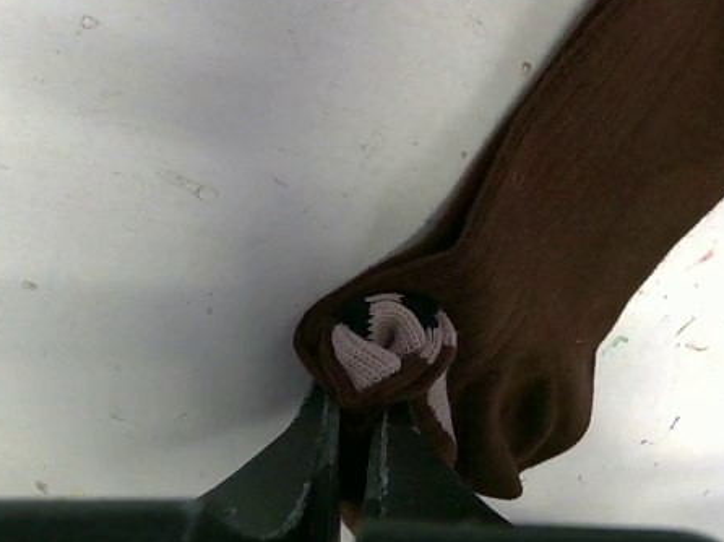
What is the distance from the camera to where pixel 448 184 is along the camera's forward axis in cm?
14.9

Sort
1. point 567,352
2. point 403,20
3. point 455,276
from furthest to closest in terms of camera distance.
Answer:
point 567,352, point 455,276, point 403,20

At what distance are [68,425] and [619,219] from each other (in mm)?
146

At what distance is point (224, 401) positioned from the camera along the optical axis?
15.1cm

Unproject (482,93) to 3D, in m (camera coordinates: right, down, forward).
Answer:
(0.027, -0.039, 0.141)

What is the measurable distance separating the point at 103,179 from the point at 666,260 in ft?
0.529

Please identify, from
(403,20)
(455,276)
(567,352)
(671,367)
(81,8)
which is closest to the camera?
(81,8)

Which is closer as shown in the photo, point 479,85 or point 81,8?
point 81,8

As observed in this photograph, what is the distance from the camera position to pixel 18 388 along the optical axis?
0.425 feet

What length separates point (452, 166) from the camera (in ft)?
0.480

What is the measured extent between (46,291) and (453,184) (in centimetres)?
8.9

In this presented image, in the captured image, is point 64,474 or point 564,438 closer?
point 64,474

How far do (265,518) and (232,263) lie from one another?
0.242 ft

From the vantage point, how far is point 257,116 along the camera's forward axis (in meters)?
0.124

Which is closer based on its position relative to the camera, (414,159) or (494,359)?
(414,159)

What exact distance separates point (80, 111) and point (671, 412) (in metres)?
0.227

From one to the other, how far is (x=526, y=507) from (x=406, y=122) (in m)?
0.159

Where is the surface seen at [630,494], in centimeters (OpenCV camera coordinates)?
(11.4, 9.4, 25.7)

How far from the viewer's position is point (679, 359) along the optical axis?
22.3 centimetres

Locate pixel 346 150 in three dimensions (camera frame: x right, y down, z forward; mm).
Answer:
(-3, -25, 134)

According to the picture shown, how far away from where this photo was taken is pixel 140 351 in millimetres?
137

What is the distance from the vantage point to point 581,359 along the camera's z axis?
19.0cm

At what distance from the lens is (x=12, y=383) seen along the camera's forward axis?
12.8 centimetres
